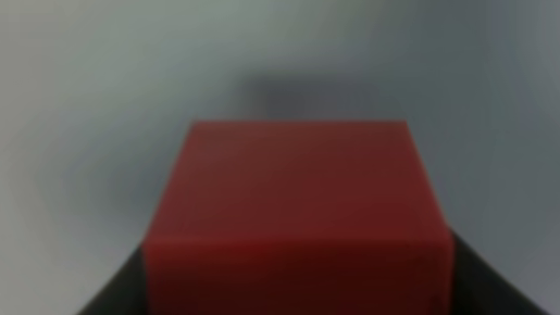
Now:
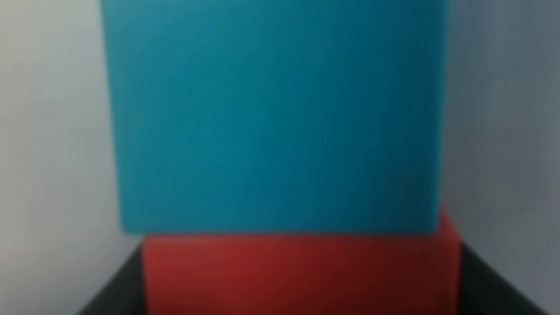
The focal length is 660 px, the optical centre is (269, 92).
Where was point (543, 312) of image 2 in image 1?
on the gripper
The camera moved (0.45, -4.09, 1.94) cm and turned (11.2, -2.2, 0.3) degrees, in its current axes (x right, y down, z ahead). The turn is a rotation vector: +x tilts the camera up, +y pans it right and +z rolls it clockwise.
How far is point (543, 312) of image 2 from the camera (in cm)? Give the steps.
In image 1: it moves with the camera, so can't triangulate
Estimated depth ≈ 9.8 cm
